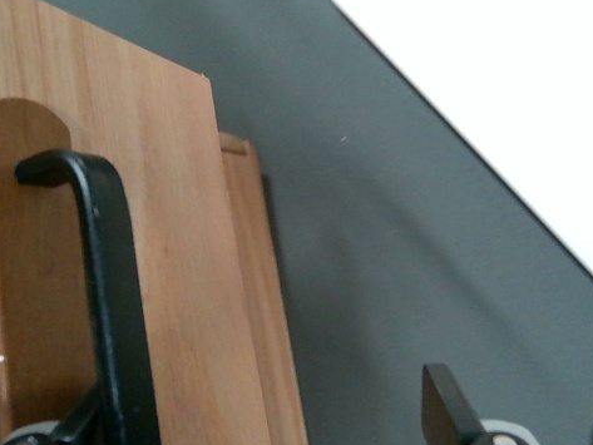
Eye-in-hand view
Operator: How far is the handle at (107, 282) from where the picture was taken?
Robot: 12.3cm
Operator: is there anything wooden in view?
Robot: yes, on the left side
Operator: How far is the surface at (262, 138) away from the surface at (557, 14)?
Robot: 24.7cm
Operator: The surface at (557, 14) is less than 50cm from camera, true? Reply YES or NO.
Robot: YES
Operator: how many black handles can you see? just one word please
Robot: one
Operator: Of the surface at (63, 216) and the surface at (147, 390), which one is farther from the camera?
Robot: The surface at (63, 216)
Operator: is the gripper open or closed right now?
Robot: it's open
